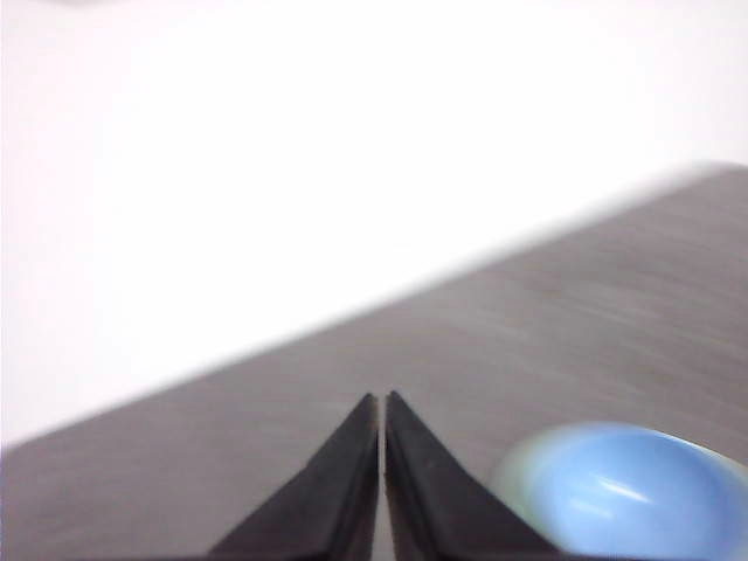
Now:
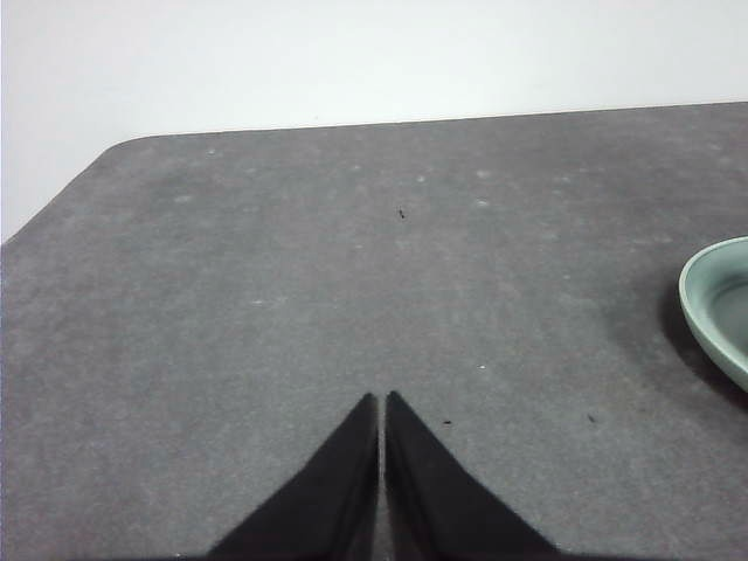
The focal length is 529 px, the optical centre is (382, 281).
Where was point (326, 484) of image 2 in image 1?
on the gripper
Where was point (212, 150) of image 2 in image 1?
[60, 453]
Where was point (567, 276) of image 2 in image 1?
hidden
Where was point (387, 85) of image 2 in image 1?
[218, 333]
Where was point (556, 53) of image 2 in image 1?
[353, 266]
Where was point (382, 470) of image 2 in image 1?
on the gripper
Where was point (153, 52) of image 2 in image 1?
out of view
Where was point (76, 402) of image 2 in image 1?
out of view
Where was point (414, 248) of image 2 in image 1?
hidden
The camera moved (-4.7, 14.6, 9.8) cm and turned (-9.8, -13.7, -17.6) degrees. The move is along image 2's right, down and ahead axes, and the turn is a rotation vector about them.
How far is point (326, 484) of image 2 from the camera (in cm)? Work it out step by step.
Same point in image 1: it moves with the camera, so can't triangulate
Depth by eye: about 8.2 cm
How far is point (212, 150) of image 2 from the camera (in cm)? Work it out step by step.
Same point in image 1: (60, 453)
Lens distortion: small
Without the rotation = (60, 453) rotated by (9.8, 13.7, 17.6) degrees = (200, 273)
Shift in y = 273 - 150 = 123 px
Pixels from centre = 273 - 281 = -8 px
Depth = (focal length * move down - pixels from centre * move ahead) / shift = (529 * 14.6 - (-8) * 9.8) / 123 = (7723.4 - (-78.4)) / 123 = 7801.8 / 123 = 63.4 cm
